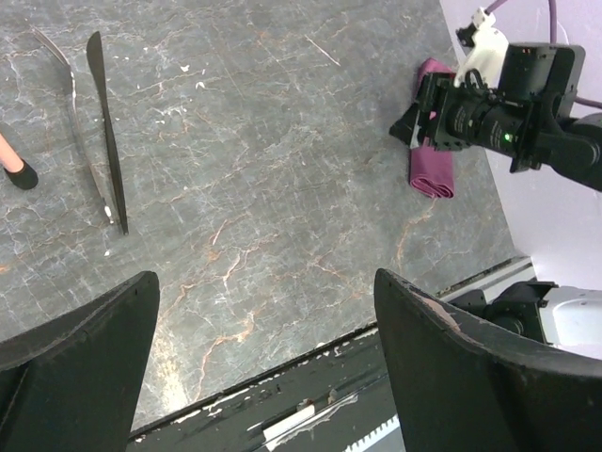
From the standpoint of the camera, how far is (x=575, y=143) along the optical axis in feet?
1.38

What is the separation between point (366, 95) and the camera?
63.5cm

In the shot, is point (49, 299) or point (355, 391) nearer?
point (49, 299)

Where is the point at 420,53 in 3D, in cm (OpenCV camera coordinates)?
(21.6, -31.4, 75.5)

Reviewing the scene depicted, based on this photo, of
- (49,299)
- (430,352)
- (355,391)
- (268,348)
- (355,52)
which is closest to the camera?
(430,352)

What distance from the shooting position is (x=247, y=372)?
425 mm

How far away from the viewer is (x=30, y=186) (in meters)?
0.33

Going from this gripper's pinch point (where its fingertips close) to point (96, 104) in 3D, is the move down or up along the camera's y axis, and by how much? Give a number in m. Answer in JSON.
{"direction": "up", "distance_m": 0.138}

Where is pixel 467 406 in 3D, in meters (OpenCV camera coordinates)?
(0.032, 0.035, 0.081)

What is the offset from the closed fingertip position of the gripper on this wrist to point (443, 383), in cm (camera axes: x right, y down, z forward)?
(4.5, 1.6, -5.6)

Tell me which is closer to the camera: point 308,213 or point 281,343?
point 281,343

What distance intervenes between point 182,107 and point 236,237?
155 mm

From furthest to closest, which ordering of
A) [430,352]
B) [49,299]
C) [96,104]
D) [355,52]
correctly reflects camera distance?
[355,52]
[96,104]
[49,299]
[430,352]

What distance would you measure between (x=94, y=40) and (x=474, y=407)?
45.5 cm

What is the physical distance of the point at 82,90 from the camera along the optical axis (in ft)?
1.24

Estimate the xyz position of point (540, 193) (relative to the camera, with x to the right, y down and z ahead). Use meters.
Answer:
(0.448, -0.061, 0.795)

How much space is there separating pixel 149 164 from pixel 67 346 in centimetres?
35.4

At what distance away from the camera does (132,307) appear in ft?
0.38

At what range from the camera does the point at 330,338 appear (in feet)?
1.64

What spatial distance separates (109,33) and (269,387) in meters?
0.41

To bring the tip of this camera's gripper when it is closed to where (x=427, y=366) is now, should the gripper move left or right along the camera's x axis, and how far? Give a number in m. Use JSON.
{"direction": "right", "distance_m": 0.044}

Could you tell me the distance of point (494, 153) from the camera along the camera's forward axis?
82.1 cm

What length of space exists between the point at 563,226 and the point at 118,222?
770mm

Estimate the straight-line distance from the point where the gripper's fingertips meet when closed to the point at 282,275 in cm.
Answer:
33.0

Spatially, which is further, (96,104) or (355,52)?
(355,52)

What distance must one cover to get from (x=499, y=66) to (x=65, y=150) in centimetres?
50.0

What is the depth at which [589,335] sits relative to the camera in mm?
480
